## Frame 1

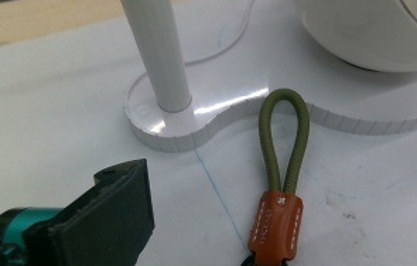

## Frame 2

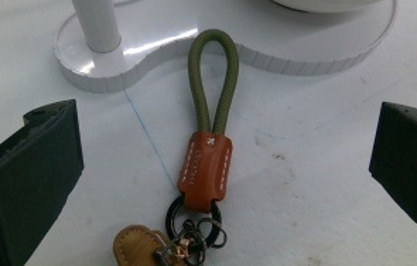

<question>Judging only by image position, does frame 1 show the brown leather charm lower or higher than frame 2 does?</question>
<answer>lower</answer>
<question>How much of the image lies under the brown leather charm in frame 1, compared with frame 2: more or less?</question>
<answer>less</answer>
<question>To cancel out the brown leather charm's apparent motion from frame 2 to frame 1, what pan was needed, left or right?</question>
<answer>right</answer>
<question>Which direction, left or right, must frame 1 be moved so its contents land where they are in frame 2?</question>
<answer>left</answer>
